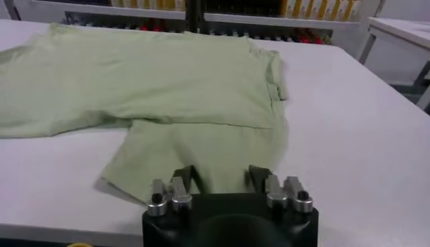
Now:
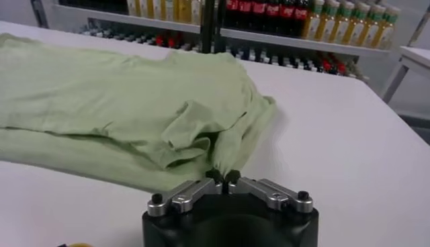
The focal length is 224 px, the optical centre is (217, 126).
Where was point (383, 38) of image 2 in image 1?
[353, 11]
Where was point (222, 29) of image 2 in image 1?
[205, 14]
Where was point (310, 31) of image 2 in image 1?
[287, 9]
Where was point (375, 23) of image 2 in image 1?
out of view
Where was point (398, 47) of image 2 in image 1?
[366, 18]
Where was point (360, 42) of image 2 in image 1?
[333, 17]
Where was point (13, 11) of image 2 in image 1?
out of view
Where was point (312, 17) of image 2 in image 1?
out of view
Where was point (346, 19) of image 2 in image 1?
out of view
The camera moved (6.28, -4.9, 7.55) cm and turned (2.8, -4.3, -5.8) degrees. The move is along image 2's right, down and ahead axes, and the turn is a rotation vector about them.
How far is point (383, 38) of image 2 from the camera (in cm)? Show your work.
In image 1: (353, 11)
Lens distortion: small
With the camera's turn undone = (353, 11) rotated by (-2.8, 4.3, 5.8) degrees = (385, 34)
Parallax in y = 34 - 38 = -4 px, too small to triangulate
Depth ≈ 111.3 cm
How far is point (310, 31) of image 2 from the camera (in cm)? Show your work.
In image 1: (287, 9)
Lens distortion: small
With the camera's turn undone = (287, 9) rotated by (-2.8, 4.3, 5.8) degrees = (315, 28)
Parallax in x = 315 - 310 = 5 px, too small to triangulate
Depth ≈ 115.2 cm
